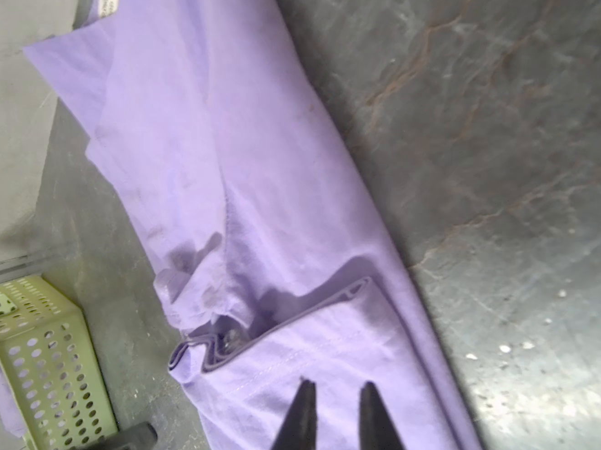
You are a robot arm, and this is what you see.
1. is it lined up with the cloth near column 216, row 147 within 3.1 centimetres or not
No
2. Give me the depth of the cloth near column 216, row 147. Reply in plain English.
Somewhere near 14.7 centimetres.
